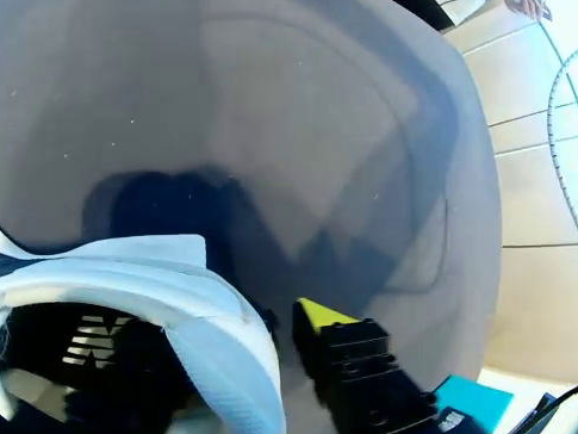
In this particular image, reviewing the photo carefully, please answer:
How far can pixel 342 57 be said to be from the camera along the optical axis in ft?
0.695

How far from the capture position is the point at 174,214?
0.464ft

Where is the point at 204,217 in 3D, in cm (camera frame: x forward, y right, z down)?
(15.0, -5.2, 0.1)

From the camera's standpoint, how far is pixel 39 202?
100 mm

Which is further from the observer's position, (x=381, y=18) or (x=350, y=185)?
(x=381, y=18)

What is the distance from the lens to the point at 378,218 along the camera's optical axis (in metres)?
0.214

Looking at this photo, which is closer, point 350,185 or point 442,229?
point 350,185

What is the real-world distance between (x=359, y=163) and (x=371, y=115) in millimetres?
57

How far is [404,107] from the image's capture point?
248 millimetres

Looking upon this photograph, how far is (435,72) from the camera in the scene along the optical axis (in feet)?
1.010

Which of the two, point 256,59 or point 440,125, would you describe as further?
point 440,125

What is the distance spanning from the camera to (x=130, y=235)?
0.129 meters

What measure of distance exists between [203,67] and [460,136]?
14.79 inches

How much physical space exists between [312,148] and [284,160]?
27 mm

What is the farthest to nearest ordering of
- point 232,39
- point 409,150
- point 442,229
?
point 442,229 > point 409,150 > point 232,39

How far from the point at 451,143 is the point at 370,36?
18.3 centimetres

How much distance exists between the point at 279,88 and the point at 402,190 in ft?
0.492

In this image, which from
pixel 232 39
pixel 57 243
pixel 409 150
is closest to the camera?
pixel 57 243

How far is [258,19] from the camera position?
174 millimetres

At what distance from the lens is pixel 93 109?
0.117 m

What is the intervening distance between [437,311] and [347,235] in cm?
19.2

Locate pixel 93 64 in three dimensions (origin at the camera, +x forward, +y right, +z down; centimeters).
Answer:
(11.4, -13.6, -10.9)

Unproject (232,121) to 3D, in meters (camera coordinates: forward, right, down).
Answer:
(0.160, -0.037, -0.066)
